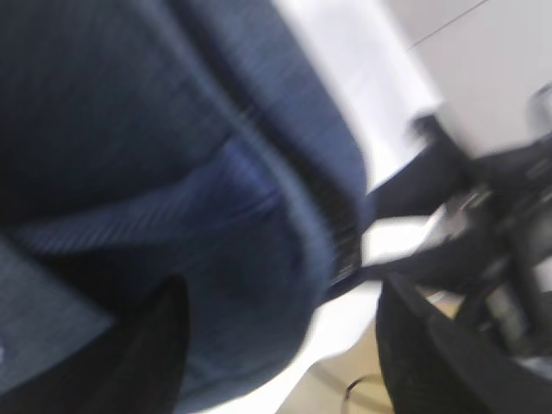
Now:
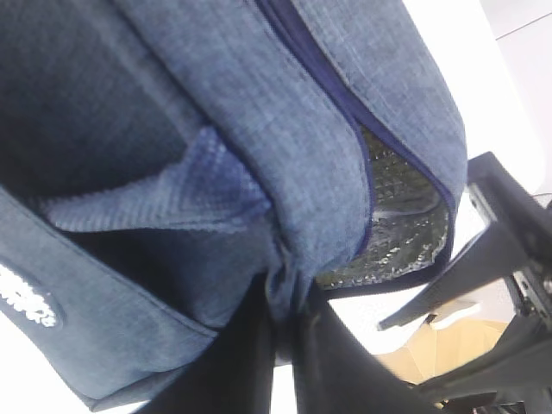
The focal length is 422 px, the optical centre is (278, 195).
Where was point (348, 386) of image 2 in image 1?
on the gripper
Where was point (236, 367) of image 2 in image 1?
on the gripper
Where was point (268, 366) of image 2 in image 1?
on the gripper
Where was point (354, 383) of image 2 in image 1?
on the gripper
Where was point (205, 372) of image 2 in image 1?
on the gripper
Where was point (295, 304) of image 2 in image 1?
on the gripper
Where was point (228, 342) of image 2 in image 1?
on the gripper
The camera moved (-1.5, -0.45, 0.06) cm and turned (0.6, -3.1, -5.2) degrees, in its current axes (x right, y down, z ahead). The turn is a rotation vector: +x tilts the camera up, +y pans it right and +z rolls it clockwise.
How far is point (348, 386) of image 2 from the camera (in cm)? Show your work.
Match in image 1: it moves with the camera, so can't triangulate
Depth by eye ~ 6.7 cm
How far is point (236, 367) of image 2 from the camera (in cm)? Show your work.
Match in image 1: it moves with the camera, so can't triangulate
Depth by eye ~ 7.4 cm
